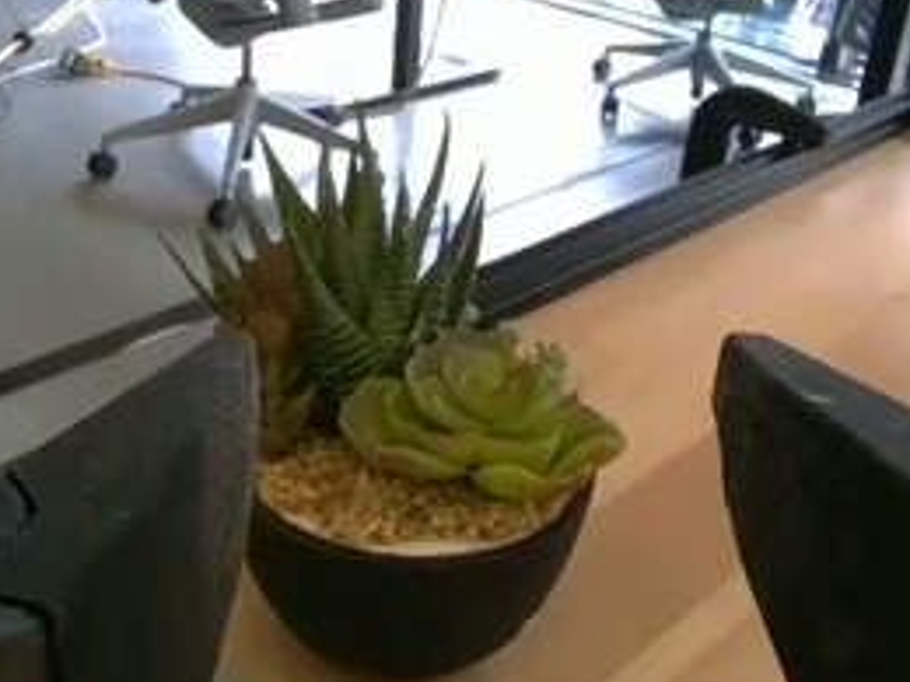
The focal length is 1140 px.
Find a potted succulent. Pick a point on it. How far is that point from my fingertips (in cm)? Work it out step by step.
Where the fingertips would meet: at (497, 393), depth ≈ 11.0 cm
Potted succulent: at (439, 445), depth ≈ 30.0 cm
Forward = object depth - fingertip depth = 30.0 - 11.0 = 19.0 cm
Right of the fingertips ≈ 0.2 cm
Down from the fingertips ≈ 4.7 cm
Distance = √(forward² + right² + down²) = √(19.0² + 0.2² + 4.7²) = 19.6 cm
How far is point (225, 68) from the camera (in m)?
3.50
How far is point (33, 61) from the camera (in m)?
3.50
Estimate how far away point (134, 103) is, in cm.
319.5
